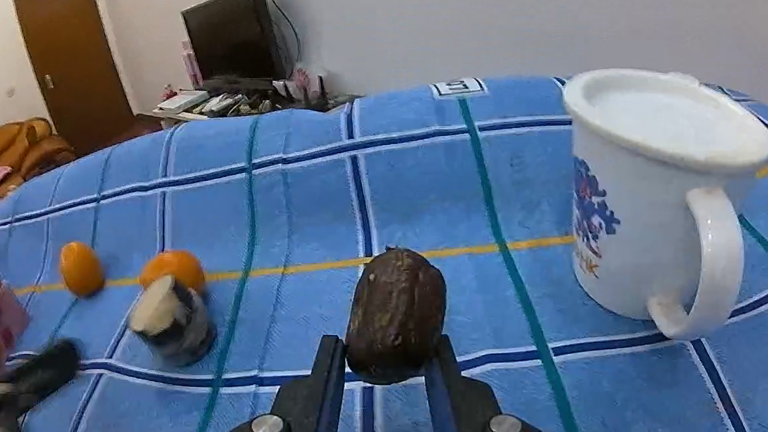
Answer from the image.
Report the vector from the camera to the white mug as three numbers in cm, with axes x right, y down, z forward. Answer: 9.7, -2.9, 11.0
